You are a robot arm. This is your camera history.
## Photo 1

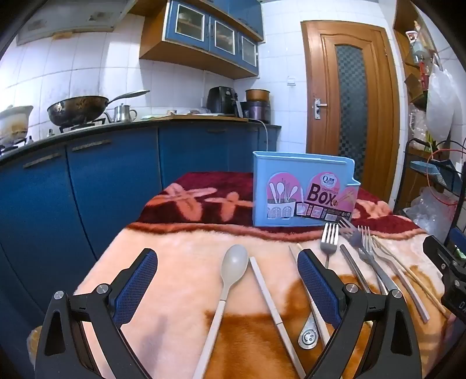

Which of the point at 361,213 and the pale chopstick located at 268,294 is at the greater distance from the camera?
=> Between the point at 361,213 and the pale chopstick located at 268,294, the object deeper in the scene is the point at 361,213.
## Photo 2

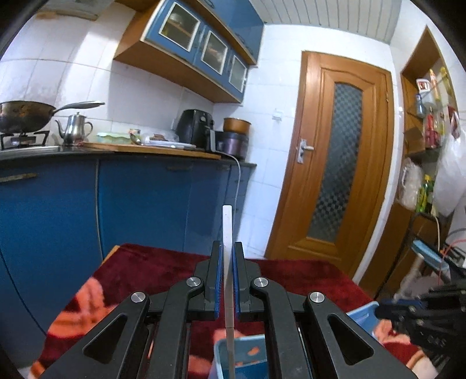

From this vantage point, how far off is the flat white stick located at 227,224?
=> The camera depth at the flat white stick located at 227,224 is 12.2 centimeters.
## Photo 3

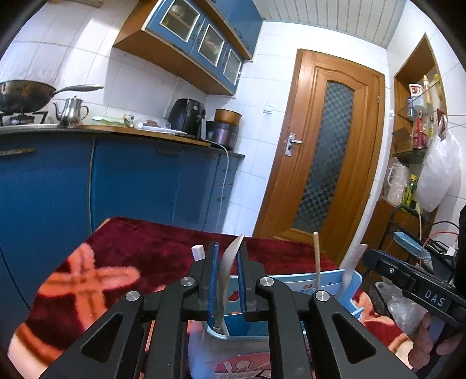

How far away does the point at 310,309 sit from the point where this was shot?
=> The point at 310,309 has a depth from the camera of 6.3 centimeters.
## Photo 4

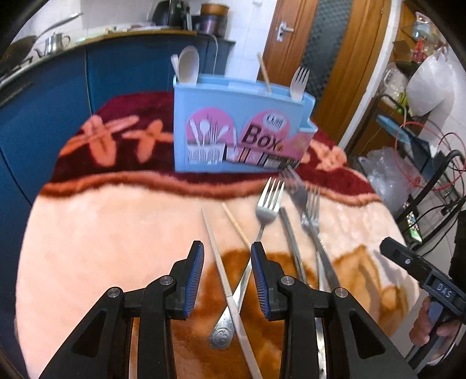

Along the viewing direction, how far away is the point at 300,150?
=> From where the picture was taken, the point at 300,150 is about 23.5 centimeters away.
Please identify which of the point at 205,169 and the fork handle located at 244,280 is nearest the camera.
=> Comparing the point at 205,169 and the fork handle located at 244,280, the smaller distance from the camera belongs to the fork handle located at 244,280.
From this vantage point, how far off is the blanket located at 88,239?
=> The z-distance from the camera to the blanket located at 88,239 is 13.2 centimeters.
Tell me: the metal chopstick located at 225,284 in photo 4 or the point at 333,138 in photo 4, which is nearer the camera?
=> Between the point at 333,138 in photo 4 and the metal chopstick located at 225,284 in photo 4, the nearer to the camera turns out to be the metal chopstick located at 225,284 in photo 4.
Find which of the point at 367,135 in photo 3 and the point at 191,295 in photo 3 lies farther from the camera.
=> Given the point at 367,135 in photo 3 and the point at 191,295 in photo 3, the farther one from the lens is the point at 367,135 in photo 3.
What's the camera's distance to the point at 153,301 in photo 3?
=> The range from the camera to the point at 153,301 in photo 3 is 6.9 centimeters.
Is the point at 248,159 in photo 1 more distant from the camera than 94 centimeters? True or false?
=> true
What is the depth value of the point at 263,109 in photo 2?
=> The camera is separated from the point at 263,109 in photo 2 by 139.4 centimeters.
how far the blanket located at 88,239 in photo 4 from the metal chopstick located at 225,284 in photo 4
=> The real-world distance between the blanket located at 88,239 in photo 4 and the metal chopstick located at 225,284 in photo 4 is approximately 13.8 centimeters.
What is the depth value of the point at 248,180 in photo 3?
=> The photo places the point at 248,180 in photo 3 at a depth of 154.8 centimeters.
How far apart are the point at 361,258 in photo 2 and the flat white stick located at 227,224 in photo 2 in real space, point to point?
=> The 3D distance between the point at 361,258 in photo 2 and the flat white stick located at 227,224 in photo 2 comes to 157.2 centimeters.
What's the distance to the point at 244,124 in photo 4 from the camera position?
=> Measured from the camera, the point at 244,124 in photo 4 is 18.1 centimeters away.
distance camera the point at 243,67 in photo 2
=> Measured from the camera, the point at 243,67 in photo 2 is 127.8 centimeters away.
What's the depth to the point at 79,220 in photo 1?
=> In camera coordinates, the point at 79,220 in photo 1 has a depth of 46.6 centimeters.
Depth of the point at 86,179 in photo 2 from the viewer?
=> Looking through the camera, the point at 86,179 in photo 2 is about 39.4 centimeters away.
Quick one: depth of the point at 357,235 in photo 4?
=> The photo places the point at 357,235 in photo 4 at a depth of 19.6 centimeters.
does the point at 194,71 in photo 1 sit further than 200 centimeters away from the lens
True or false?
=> false
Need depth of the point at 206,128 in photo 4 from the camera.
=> The point at 206,128 in photo 4 is at a depth of 17.7 centimeters.
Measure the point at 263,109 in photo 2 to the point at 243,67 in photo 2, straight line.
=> Measured point to point, the point at 263,109 in photo 2 and the point at 243,67 in photo 2 are 44.2 centimeters apart.
